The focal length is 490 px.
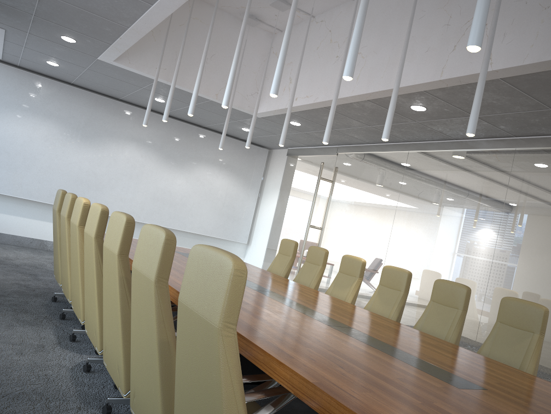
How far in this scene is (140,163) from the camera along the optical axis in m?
10.9

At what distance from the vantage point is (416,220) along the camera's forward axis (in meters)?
7.95

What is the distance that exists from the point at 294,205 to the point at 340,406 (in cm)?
918

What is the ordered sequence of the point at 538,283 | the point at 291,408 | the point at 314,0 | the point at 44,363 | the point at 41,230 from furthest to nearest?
1. the point at 41,230
2. the point at 314,0
3. the point at 538,283
4. the point at 291,408
5. the point at 44,363

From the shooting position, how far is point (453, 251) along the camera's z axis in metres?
7.22

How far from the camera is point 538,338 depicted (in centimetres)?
418

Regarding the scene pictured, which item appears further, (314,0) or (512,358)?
(314,0)

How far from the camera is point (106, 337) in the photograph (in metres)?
3.46

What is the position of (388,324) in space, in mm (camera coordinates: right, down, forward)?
(1050, 1093, 4519)

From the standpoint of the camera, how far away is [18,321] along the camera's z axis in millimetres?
5030

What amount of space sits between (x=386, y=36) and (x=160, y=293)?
4.99 metres

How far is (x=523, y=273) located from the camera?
6.25m

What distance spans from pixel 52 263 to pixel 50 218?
1.77m

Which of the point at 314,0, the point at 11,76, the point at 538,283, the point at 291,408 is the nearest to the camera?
the point at 291,408

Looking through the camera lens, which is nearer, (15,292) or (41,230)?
(15,292)

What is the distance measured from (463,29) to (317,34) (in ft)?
9.78

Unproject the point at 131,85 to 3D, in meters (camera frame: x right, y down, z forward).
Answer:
(-2.67, -2.25, 9.00)

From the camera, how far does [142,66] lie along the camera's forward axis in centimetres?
779

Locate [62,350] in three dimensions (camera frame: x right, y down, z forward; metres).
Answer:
(-1.96, 1.32, 4.48)

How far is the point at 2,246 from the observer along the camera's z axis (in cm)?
945

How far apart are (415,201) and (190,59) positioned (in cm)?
445

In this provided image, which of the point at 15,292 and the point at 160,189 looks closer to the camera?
the point at 15,292

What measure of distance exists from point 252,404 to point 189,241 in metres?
9.10
